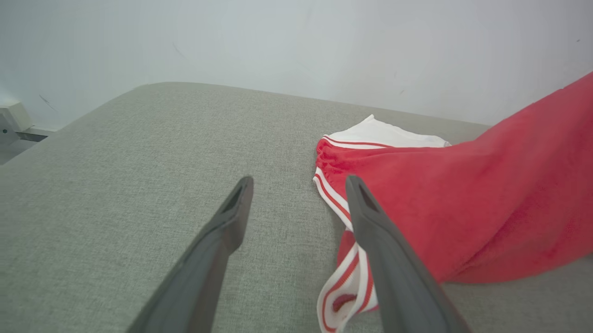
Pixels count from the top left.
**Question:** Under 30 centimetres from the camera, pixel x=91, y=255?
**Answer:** Yep

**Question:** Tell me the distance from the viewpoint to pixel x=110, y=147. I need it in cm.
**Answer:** 24.8 centimetres

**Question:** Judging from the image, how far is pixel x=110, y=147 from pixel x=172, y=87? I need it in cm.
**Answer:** 21.7 centimetres

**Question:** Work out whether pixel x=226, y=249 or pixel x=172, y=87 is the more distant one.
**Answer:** Pixel x=172, y=87

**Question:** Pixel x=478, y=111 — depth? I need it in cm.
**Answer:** 60.7 centimetres

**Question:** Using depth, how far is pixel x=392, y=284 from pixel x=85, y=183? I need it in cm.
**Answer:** 26.9 centimetres

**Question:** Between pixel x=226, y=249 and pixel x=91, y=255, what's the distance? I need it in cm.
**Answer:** 15.4 centimetres

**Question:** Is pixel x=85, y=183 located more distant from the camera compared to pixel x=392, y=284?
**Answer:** Yep

